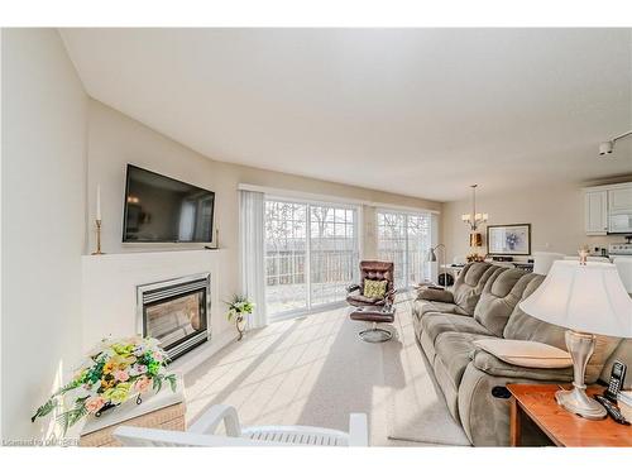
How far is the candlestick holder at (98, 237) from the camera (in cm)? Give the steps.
Endpoints: (98, 219), (98, 255)
Actual span ≈ 26.9 cm
Span in pixels = 255 - 219 = 36 px
Focal length ≈ 280 px
Distance = focal length * actual span / span in pixels = 280 * 26.9 / 36 = 209.2 cm
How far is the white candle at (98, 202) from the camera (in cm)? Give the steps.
Endpoints: (98, 185), (98, 220)
Actual span ≈ 26.8 cm
Span in pixels = 220 - 185 = 35 px
Distance = focal length * actual span / span in pixels = 280 * 26.8 / 35 = 214.4 cm
